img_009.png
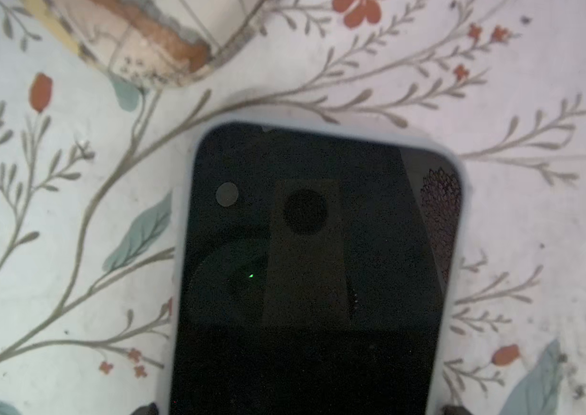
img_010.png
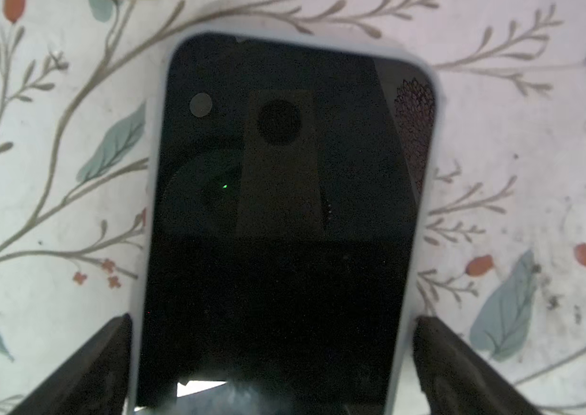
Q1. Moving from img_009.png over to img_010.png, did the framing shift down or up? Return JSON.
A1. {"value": "down"}

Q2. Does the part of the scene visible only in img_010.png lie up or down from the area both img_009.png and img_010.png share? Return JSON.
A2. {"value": "down"}

